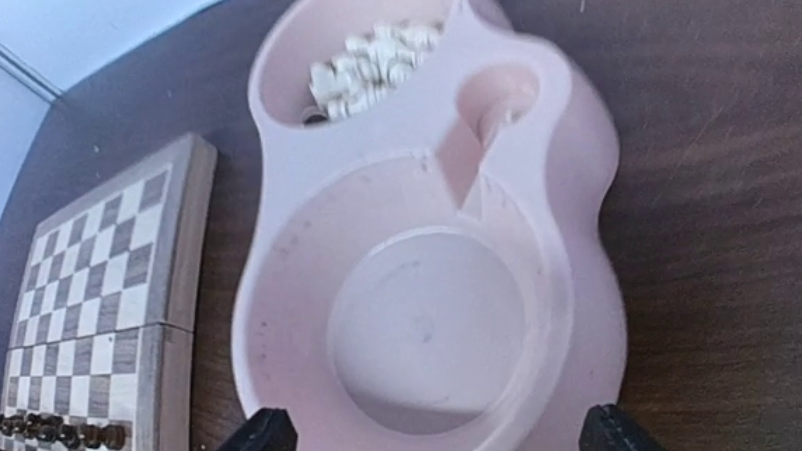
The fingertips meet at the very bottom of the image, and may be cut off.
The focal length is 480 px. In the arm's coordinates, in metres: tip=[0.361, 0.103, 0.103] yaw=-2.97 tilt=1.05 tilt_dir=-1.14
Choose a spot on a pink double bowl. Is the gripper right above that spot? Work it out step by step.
Pink double bowl: at (428, 313)
Where the gripper would land: (492, 440)
Error right in the picture ≈ -0.036 m
Error up in the picture ≈ 0.055 m
Picture right, in the arm's axes = (cos(yaw), sin(yaw)) = (cos(-2.97), sin(-2.97)) = (-0.985, -0.171)
Picture up, in the arm's axes = (-sin(yaw), cos(yaw)) = (0.171, -0.985)
Move = error right × picture right + error up × picture up = -0.036 × (-0.985, -0.171) + 0.055 × (0.171, -0.985) = (0.045, -0.048) m
New position = tip + move = (0.361, 0.103) + (0.045, -0.048) = (0.406, 0.055) m
Length of the move = √(0.045² + (-0.048)²) = 0.066 m
Lined up (within 0.02 m)? 0.066 ≥ 0.02, so no
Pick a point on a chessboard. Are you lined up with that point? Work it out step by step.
Chessboard: at (101, 341)
Where the gripper would land: (492, 440)
Error right in the picture ≈ -0.271 m
Error up in the picture ≈ 0.048 m
Picture right, in the arm's axes = (cos(yaw), sin(yaw)) = (cos(-2.97), sin(-2.97)) = (-0.985, -0.171)
Picture up, in the arm's axes = (-sin(yaw), cos(yaw)) = (0.171, -0.985)
Move = error right × picture right + error up × picture up = -0.271 × (-0.985, -0.171) + 0.048 × (0.171, -0.985) = (0.275, -0.001) m
New position = tip + move = (0.361, 0.103) + (0.275, -0.001) = (0.636, 0.102) m
Length of the move = √(0.275² + (-0.001)²) = 0.275 m
Lined up (within 0.02 m)? 0.275 ≥ 0.02, so no
